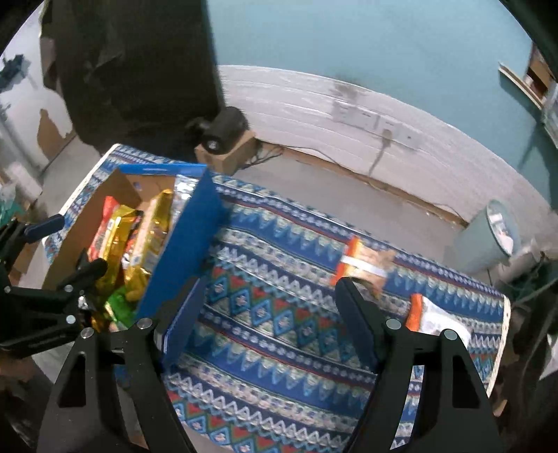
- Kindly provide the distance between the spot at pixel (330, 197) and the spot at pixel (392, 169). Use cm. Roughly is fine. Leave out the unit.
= 30
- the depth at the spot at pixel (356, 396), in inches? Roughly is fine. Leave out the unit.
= 9
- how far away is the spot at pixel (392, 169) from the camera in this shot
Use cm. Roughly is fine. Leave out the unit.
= 78
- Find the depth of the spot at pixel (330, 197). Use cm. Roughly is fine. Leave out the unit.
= 87
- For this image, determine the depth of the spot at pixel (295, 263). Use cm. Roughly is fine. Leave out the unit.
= 33
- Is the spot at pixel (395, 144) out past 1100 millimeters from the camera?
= No
